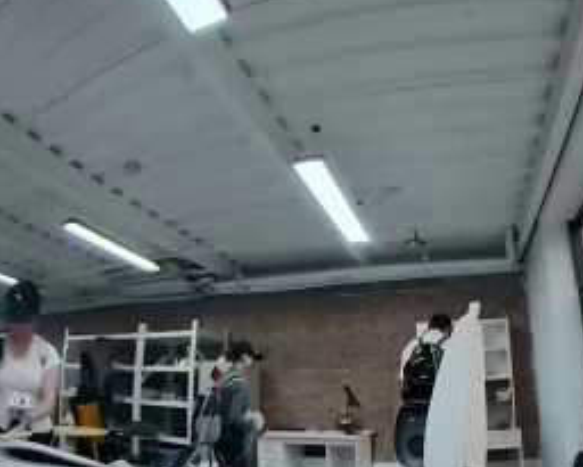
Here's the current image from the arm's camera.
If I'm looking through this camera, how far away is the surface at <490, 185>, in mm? 2777 millimeters.
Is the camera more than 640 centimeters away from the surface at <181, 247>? No.
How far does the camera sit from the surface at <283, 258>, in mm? 4937 millimeters.
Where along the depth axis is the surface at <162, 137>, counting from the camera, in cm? 289.6 centimeters.
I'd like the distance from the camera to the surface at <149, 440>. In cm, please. 415.1 centimeters.
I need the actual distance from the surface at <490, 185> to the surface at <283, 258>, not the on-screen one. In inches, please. 116.6 inches.
